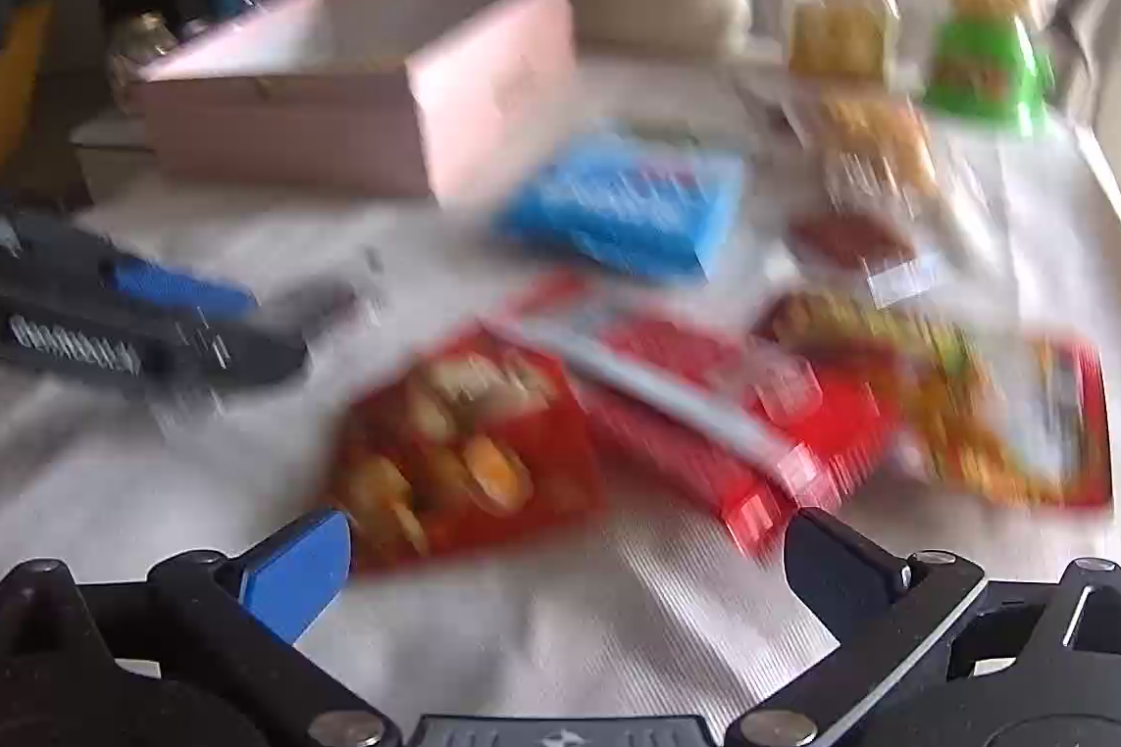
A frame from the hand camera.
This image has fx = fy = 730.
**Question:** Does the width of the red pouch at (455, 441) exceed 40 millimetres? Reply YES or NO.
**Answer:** YES

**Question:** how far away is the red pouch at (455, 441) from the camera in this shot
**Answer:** about 194 millimetres

